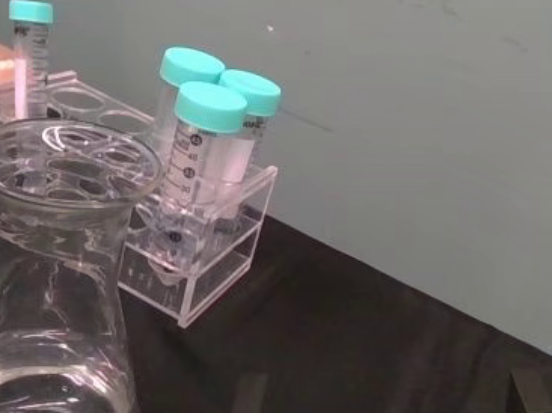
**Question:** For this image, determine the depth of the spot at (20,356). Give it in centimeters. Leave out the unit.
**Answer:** 16.8

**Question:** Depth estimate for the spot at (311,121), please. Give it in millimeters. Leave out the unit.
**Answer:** 708

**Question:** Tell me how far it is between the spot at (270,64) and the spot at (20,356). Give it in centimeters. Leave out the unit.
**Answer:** 58.0

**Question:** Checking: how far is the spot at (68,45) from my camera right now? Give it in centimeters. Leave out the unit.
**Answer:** 83.0

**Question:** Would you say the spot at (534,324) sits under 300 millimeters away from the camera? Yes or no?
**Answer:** No.

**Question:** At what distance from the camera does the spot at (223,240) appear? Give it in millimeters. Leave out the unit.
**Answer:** 330

